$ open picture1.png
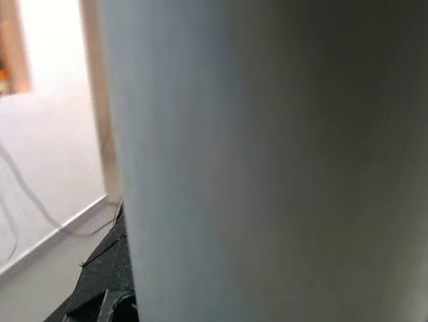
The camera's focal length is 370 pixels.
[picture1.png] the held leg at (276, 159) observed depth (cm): 4.8
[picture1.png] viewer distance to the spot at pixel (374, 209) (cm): 5.0
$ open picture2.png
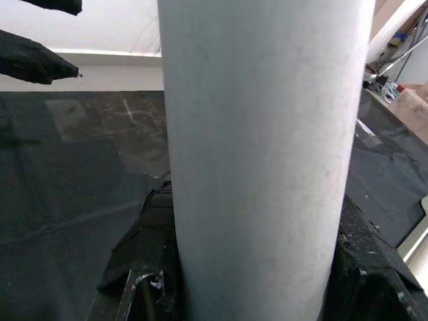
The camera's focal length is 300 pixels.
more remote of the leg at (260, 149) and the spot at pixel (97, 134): spot at pixel (97, 134)
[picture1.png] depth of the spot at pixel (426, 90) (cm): 4.5
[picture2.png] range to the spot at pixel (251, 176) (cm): 5.1
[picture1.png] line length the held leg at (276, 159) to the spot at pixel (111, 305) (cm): 4.1
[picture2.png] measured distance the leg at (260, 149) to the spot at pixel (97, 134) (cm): 28.4
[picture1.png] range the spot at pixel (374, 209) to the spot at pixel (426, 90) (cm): 1.6
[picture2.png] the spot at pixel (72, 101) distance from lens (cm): 31.7
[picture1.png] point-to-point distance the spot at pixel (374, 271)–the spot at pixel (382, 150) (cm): 1.9
